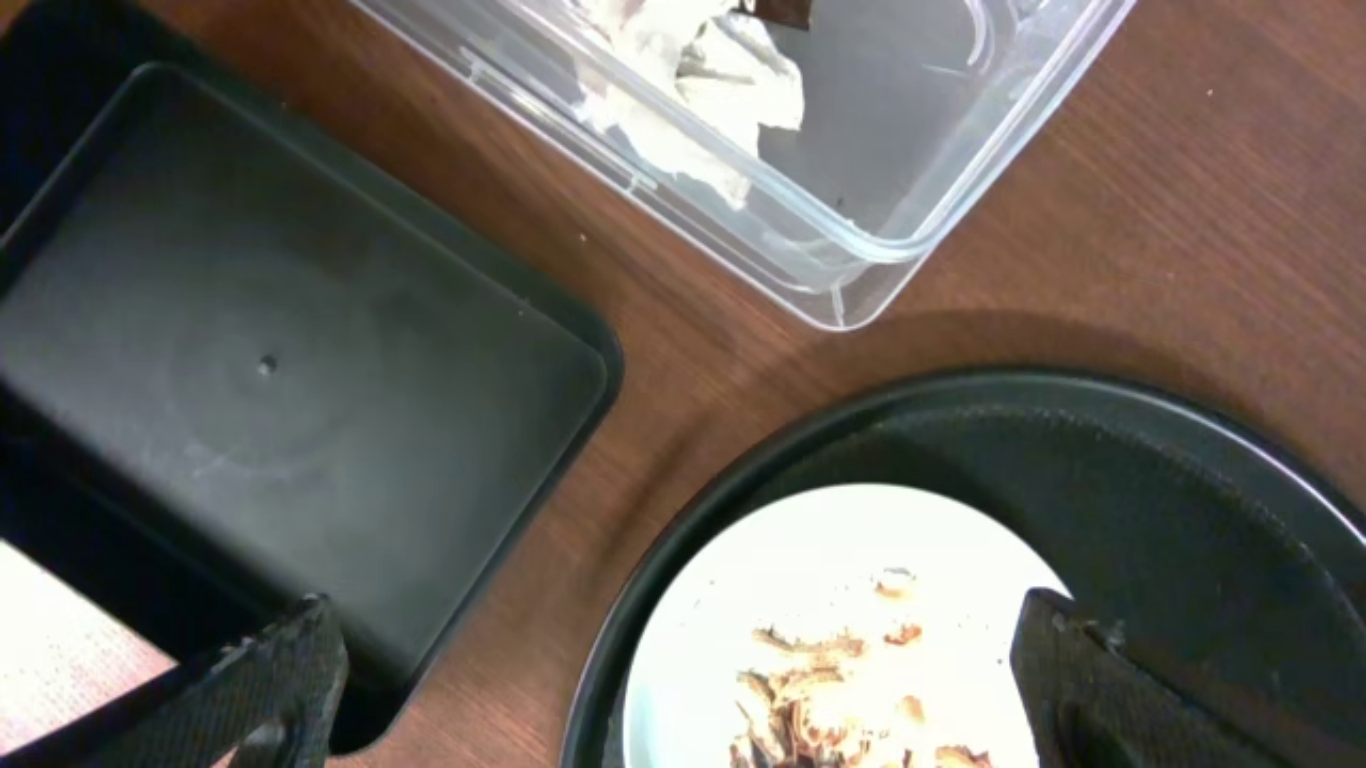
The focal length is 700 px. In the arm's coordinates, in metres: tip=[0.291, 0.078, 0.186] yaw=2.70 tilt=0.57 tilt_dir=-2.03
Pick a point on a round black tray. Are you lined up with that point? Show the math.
Round black tray: pixel (1202, 542)
Going straight down, the gripper lands at: (678, 522)
Error right in the picture ≈ 0.220 m
Error up in the picture ≈ -0.008 m
Picture right, in the arm's axes = (cos(yaw), sin(yaw)) = (cos(2.70), sin(2.70)) = (-0.904, 0.427)
Picture up, in the arm's axes = (-sin(yaw), cos(yaw)) = (-0.427, -0.904)
Move = error right · picture right + error up · picture up = 0.220 · (-0.904, 0.427) + (-0.008) · (-0.427, -0.904) = (-0.195, 0.101) m
Target = tip + move = (0.291, 0.078) + (-0.195, 0.101) = (0.096, 0.179) m
Distance to move = √((-0.195)² + 0.101²) = 0.220 m
Lined up (within 0.02 m)? 0.220 ≥ 0.02, so no
